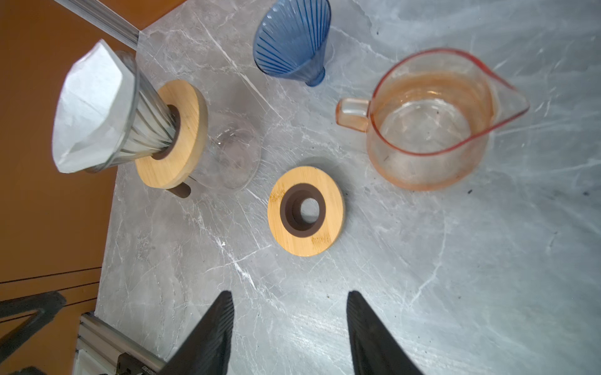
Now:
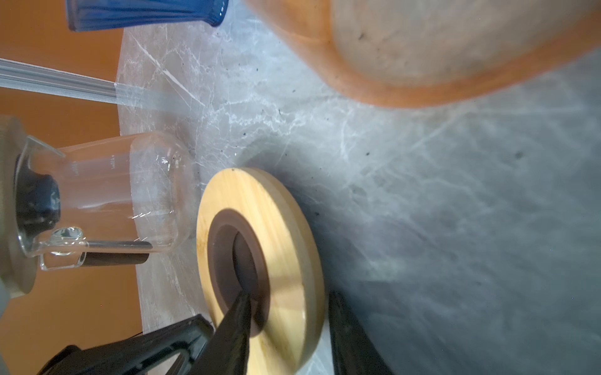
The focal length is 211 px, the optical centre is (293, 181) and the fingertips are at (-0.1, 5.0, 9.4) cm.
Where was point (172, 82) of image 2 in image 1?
[249, 87]
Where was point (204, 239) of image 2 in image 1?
[279, 194]
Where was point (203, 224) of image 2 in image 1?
[280, 187]
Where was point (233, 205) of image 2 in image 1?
[311, 183]
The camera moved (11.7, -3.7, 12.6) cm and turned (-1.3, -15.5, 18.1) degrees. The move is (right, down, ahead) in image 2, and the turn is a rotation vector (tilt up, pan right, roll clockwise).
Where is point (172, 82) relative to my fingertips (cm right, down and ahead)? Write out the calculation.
In image 1: (249, 87)
Lens distortion: small
Without the rotation = (249, 87) rotated by (1.3, 15.5, -18.1) degrees = (279, 94)
Parallax in x = 279 - 172 = 107 px
Pixels from centre = 279 - 293 = -14 px
Depth = (focal length * move right - pixels from centre * move ahead) / parallax = (211 * 11.7 - (-14) * 12.6) / 107 = (2468.7 - (-176.4)) / 107 = 2645.1 / 107 = 24.7 cm
Right of the camera ≈ -14.1 cm
Down from the camera ≈ -10.9 cm
Offset = (right, down, depth) - fingertips = (-14.1, -10.9, 24.7) - (-0.1, 5.0, 9.4) = (-14.0, -15.9, 15.3) cm
If I closed now, would that point be between the fingertips? no
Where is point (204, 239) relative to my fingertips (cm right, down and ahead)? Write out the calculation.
In image 1: (279, 194)
Lens distortion: small
Without the rotation = (279, 194) rotated by (1.3, 15.5, -18.1) degrees = (340, 184)
Parallax in x = 340 - 204 = 136 px
Pixels from centre = 340 - 293 = 47 px
Depth = (focal length * move right - pixels from centre * move ahead) / parallax = (211 * 11.7 - 47 * 12.6) / 136 = (2468.7 - 592.2) / 136 = 1876.5 / 136 = 13.8 cm
Right of the camera ≈ -5.8 cm
Down from the camera ≈ 3.6 cm
Offset = (right, down, depth) - fingertips = (-5.8, 3.6, 13.8) - (-0.1, 5.0, 9.4) = (-5.7, -1.4, 4.4) cm
If I closed now, would that point be between the fingertips? no
